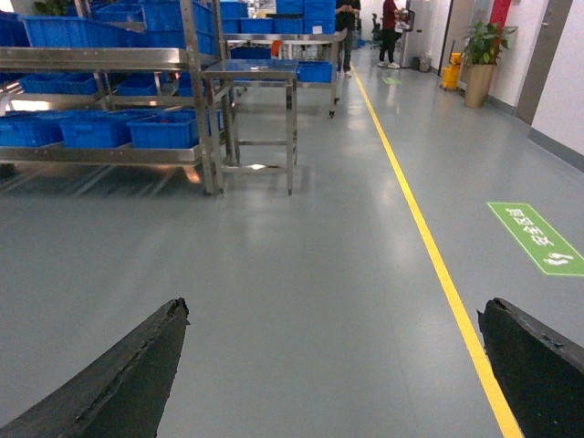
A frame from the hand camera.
The spot at pixel (393, 319) vs the spot at pixel (511, 370), which is nearer the lens?
(1) the spot at pixel (511, 370) (2) the spot at pixel (393, 319)
=> 1
Which is the more distant of the spot at pixel (56, 409) and the spot at pixel (409, 360)?
(1) the spot at pixel (409, 360) (2) the spot at pixel (56, 409)
=> 1
From the camera's viewpoint, is the spot at pixel (153, 137) closer in than the spot at pixel (557, 266)?
(1) Yes (2) No
=> 2
How far does the camera sit from the spot at pixel (31, 39)?
(1) 197 centimeters (2) 418 centimeters
=> 1
